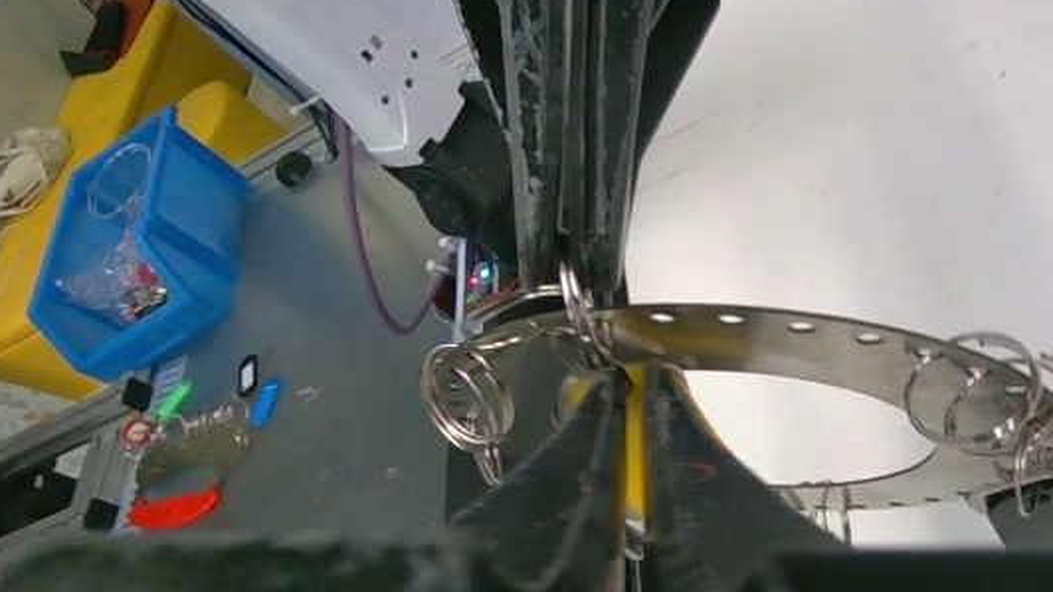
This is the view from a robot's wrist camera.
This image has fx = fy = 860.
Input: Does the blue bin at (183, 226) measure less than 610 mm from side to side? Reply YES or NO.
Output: YES
